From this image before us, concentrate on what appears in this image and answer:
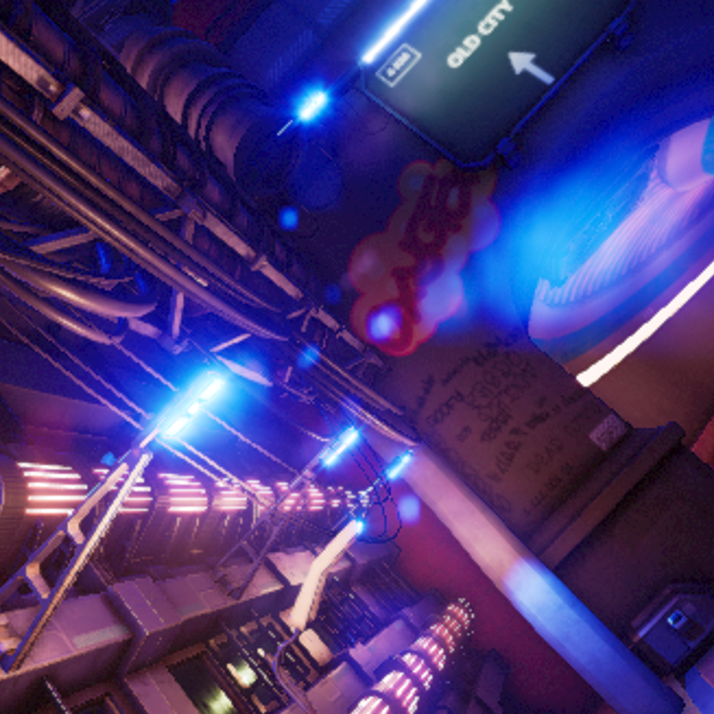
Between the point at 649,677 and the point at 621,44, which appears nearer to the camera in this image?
the point at 649,677

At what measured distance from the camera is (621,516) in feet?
62.8

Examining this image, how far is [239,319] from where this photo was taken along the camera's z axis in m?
8.45

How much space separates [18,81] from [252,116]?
13.8 meters

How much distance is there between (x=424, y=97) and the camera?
22865 mm

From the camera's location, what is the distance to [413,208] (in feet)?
75.1

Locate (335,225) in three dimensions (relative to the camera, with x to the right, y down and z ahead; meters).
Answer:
(-0.76, -4.45, 23.49)

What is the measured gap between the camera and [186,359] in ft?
72.1

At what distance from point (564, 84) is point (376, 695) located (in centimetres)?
1873

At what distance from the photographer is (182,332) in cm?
1170

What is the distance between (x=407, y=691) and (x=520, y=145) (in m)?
16.8

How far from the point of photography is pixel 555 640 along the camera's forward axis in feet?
51.9

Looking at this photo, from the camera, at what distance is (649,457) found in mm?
18994

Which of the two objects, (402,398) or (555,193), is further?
(555,193)

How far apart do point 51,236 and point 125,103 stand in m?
4.38

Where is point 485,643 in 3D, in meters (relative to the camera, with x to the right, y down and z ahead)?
(3.92, 8.73, 21.70)

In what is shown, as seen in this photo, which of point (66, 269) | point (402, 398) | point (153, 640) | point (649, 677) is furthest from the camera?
point (402, 398)

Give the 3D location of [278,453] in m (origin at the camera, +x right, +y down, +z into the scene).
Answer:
(-2.56, 3.07, 22.56)

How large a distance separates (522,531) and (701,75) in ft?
54.6

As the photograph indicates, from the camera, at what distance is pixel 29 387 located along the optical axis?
11.4 meters

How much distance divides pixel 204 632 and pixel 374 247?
49.5 feet

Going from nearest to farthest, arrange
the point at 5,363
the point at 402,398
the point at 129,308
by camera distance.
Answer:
the point at 129,308, the point at 5,363, the point at 402,398

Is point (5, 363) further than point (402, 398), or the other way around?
point (402, 398)
